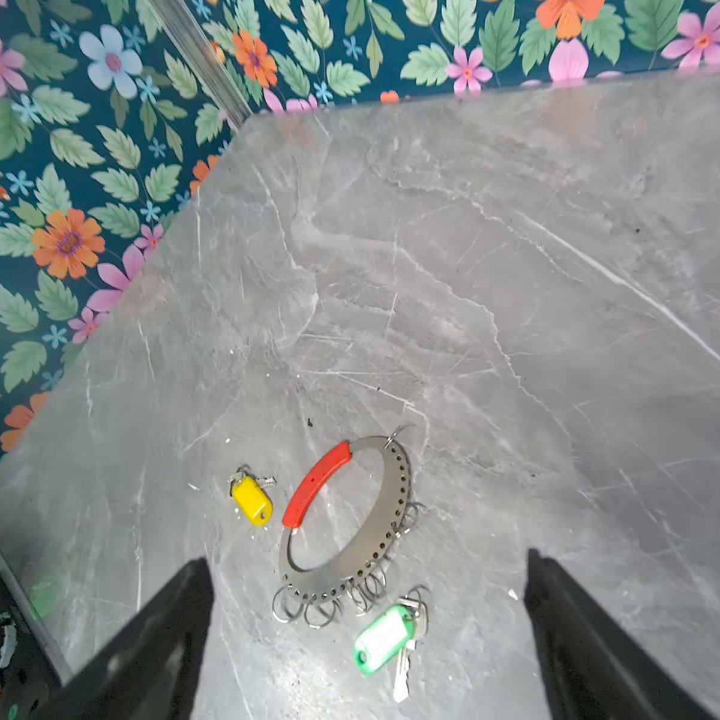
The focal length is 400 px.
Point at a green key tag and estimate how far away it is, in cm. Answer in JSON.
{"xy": [390, 631], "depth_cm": 27.3}
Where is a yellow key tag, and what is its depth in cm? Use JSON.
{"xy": [246, 491], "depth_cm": 36.4}
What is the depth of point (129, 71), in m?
0.657
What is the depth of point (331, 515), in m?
0.330
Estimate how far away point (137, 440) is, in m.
0.467
